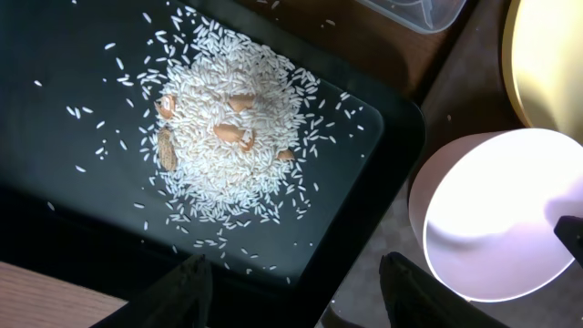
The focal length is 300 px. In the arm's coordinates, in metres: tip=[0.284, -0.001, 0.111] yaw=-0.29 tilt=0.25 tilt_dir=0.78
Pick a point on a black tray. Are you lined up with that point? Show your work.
Black tray: at (77, 244)
Where the gripper would land: (272, 173)
Offset right in the picture ≈ -0.132 m
Offset up in the picture ≈ -0.045 m
Picture right, in the arm's axes = (cos(yaw), sin(yaw)) = (cos(-0.29), sin(-0.29)) = (0.958, -0.286)
Picture up, in the arm's axes = (-sin(yaw), cos(yaw)) = (0.286, 0.958)
Move = offset right * picture right + offset up * picture up = -0.132 * (0.958, -0.286) + (-0.045) * (0.286, 0.958) = (-0.139, -0.005) m
Goal = tip + move = (0.284, -0.001) + (-0.139, -0.005) = (0.145, -0.006) m
Length of the move = sqrt((-0.139)^2 + (-0.005)^2) = 0.139 m
Lined up (within 0.02 m)? 0.139 >= 0.02, so no
